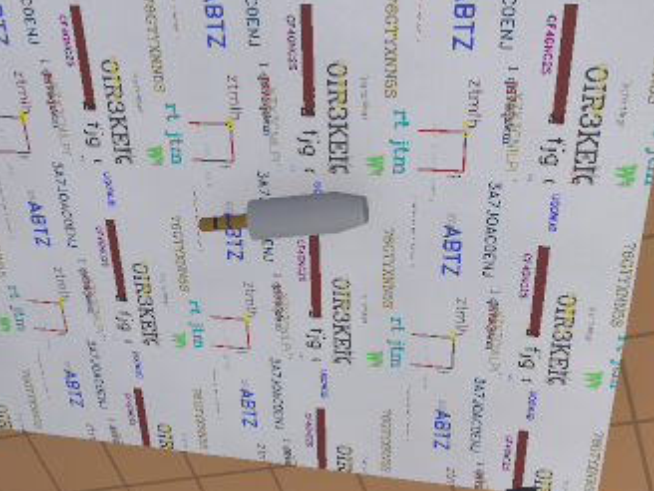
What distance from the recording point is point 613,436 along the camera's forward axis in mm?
262

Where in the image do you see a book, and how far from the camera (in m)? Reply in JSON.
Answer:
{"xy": [214, 86], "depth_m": 0.208}

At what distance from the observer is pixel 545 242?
21.0 cm

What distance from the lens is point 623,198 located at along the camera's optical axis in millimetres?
201

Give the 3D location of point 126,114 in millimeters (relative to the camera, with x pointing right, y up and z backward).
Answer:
(-49, 32, -215)

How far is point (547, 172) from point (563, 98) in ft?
0.056

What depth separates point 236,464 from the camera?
0.297m

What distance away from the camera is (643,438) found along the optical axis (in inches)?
10.25

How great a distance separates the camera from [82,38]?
209 mm

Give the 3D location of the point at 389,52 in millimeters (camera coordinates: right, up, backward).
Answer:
(13, 42, -196)

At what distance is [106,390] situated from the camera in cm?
25.8

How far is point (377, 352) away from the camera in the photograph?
0.233 metres

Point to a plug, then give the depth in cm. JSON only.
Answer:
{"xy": [296, 216], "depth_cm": 20.8}

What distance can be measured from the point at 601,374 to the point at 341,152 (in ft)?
0.279
